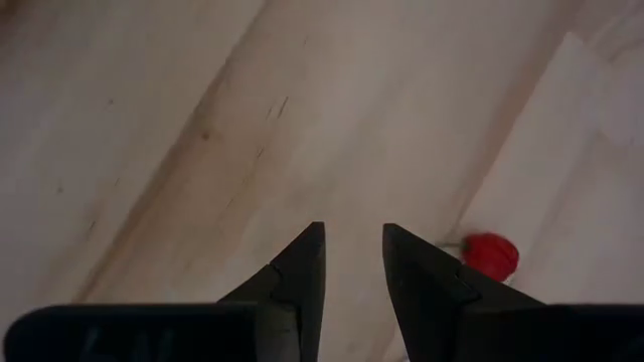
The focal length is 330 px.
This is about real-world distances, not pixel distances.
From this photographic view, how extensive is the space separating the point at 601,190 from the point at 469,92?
0.368 ft

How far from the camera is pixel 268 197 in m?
0.159

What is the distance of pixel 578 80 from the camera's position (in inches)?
7.67

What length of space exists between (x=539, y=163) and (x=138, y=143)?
0.711 feet

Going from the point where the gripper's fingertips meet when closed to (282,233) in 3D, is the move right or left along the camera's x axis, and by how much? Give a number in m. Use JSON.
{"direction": "left", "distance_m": 0.031}

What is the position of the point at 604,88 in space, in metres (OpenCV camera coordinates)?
(0.173, -0.059, 0.200)

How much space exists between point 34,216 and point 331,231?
0.131m

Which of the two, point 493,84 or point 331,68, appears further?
point 493,84

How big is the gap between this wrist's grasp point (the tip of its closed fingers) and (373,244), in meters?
0.066

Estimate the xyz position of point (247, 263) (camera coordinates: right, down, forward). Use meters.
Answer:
(-0.038, 0.039, 0.158)

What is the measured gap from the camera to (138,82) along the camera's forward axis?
0.472 feet

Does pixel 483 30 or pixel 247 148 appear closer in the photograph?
pixel 247 148

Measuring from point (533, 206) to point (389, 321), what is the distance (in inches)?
4.31

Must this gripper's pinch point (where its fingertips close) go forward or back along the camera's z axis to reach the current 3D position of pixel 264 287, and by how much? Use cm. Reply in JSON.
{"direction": "back", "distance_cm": 4.6}

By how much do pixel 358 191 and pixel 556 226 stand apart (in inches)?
5.11

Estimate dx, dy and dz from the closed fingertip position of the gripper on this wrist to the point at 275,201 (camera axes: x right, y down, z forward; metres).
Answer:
(-0.034, -0.010, 0.050)

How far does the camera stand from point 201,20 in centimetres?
14.8

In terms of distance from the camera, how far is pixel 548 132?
19.2 cm

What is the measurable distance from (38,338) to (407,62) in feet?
0.572

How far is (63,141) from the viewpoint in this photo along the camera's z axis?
0.456 feet

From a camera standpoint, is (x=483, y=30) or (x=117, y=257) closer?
(x=117, y=257)

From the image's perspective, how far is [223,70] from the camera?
0.496 ft

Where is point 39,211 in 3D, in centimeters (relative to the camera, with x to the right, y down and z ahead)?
(-12.2, 1.2, 13.8)

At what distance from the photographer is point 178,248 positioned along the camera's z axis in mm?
151

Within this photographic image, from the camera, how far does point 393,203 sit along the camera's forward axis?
17.3 cm
